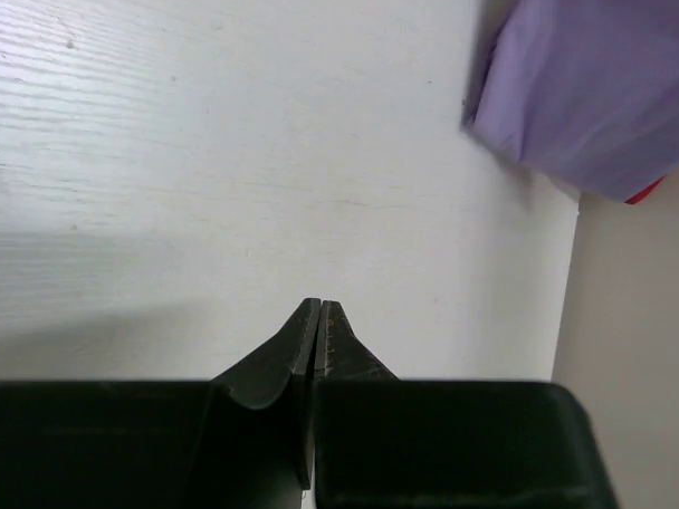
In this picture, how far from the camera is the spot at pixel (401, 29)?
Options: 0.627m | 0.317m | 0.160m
0.317m
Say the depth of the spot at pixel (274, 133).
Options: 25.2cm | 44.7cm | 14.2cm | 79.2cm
25.2cm
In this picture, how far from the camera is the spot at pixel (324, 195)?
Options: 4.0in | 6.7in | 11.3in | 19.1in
11.3in
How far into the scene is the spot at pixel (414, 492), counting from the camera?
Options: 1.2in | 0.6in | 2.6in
1.2in
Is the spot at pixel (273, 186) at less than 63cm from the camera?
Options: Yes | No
Yes
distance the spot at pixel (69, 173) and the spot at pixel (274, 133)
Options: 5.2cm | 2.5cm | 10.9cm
10.9cm
